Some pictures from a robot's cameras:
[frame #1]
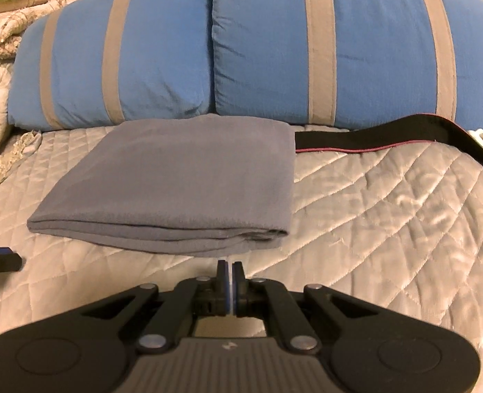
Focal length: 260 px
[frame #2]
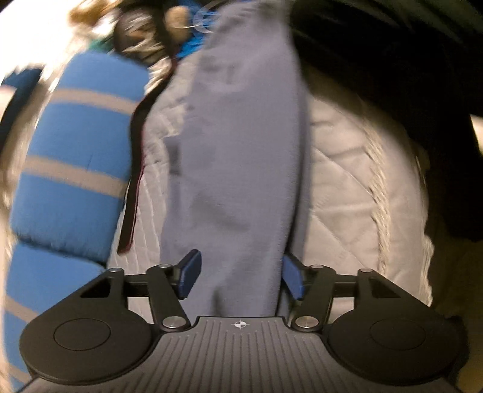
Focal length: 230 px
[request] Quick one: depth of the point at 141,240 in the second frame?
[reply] 373mm
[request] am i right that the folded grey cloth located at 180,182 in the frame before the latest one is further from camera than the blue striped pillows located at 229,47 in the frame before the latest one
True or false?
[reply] False
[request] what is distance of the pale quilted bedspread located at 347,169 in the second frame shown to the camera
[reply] 164mm
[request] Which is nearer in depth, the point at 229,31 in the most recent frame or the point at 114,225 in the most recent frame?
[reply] The point at 229,31 in the most recent frame
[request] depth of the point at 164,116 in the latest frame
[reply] 427mm
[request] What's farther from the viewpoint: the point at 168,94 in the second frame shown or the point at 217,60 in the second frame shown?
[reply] The point at 168,94 in the second frame shown
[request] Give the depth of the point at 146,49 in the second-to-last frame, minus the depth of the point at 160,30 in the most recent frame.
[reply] -80mm
